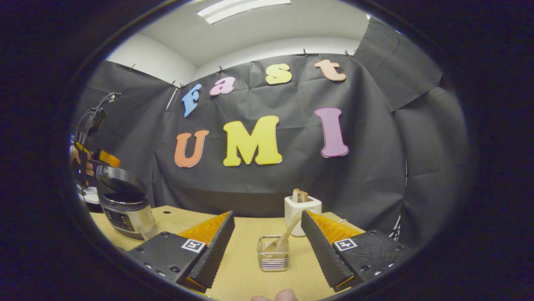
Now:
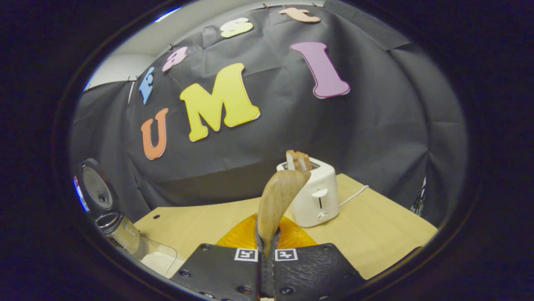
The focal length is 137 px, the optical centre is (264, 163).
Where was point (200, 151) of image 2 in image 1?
[229, 174]
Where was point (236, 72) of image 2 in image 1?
[272, 124]
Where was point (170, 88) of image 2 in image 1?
[215, 114]
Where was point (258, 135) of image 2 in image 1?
[276, 174]
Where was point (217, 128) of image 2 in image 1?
[248, 162]
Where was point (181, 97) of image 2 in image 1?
[224, 127]
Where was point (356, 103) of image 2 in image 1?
[351, 161]
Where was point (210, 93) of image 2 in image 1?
[249, 134]
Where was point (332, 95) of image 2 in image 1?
[334, 155]
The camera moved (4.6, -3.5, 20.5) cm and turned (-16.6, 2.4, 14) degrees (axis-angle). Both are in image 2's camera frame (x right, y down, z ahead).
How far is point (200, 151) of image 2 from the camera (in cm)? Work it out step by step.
In image 1: (229, 174)
Lens distortion: too large to triangulate
Depth by eye ≈ 56.8 cm
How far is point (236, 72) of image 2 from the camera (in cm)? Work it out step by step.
In image 1: (272, 124)
Lens distortion: too large to triangulate
Depth by eye ≈ 44.2 cm
